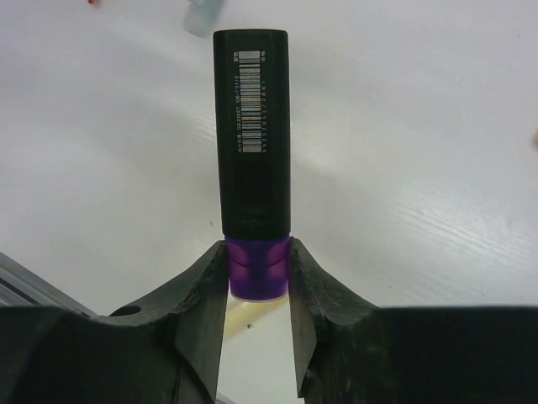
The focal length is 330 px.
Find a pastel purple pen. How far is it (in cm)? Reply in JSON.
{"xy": [249, 56], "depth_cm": 10.7}
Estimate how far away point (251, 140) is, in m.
0.12
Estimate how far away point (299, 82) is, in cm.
28.8
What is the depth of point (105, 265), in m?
0.32
